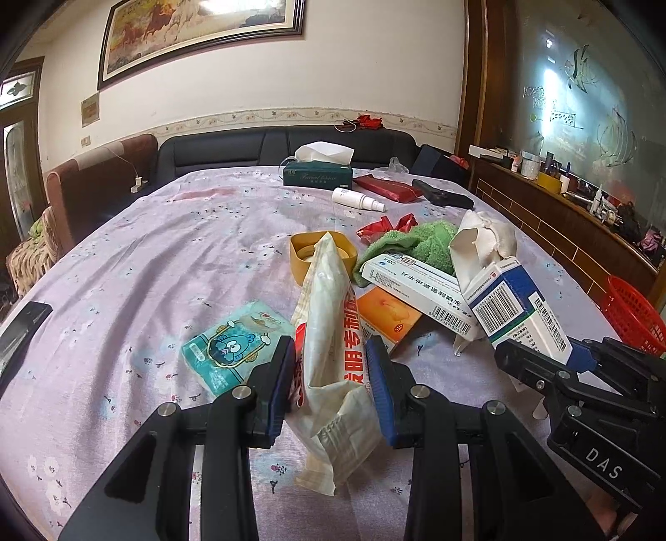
Operator: What's the depth of the spot at pixel (525, 237) in this frame? Answer in a sentence.
Robot: The camera is 40.1 cm from the spot at pixel (525, 237).
Operator: What's the depth of the spot at pixel (168, 89) in this frame? Answer in a sentence.
Robot: The camera is 127.9 cm from the spot at pixel (168, 89).
Operator: What's the depth of the spot at pixel (237, 291) in this frame? Answer in a sentence.
Robot: The camera is 23.8 cm from the spot at pixel (237, 291).
Operator: What's the depth of the spot at pixel (522, 417) in this frame? Answer in a sentence.
Robot: The camera is 13.2 cm from the spot at pixel (522, 417).
Operator: What's the depth of the spot at pixel (273, 385) in this frame? Answer in a sentence.
Robot: The camera is 8.3 cm from the spot at pixel (273, 385).
Operator: What's the depth of the spot at pixel (385, 371) in this frame? Answer in a sentence.
Robot: The camera is 9.1 cm from the spot at pixel (385, 371).
Operator: I want to know how far the spot at pixel (324, 305) is from the camera. Answer in a sentence.
Robot: Its depth is about 11.3 cm.
Operator: Estimate how far the spot at pixel (168, 89) lies from the spot at pixel (237, 291) in the physical scene. Tell me briefly.
Robot: Straight line: 215.9 cm.
